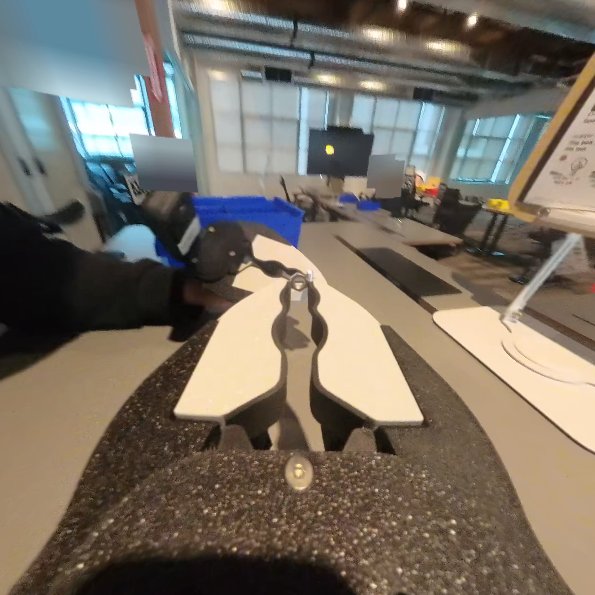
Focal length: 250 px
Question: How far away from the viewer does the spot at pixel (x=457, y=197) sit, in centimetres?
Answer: 356.2 centimetres or so.

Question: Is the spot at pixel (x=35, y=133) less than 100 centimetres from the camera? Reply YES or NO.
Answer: NO

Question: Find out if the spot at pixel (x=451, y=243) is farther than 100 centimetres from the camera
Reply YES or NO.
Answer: YES

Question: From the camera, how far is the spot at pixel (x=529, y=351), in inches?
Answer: Looks like 12.2 inches.

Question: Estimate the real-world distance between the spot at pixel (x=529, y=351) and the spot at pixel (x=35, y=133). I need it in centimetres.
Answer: About 417.2 centimetres, straight-line.

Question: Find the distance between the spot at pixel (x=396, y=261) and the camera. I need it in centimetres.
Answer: It's 58.0 centimetres away.

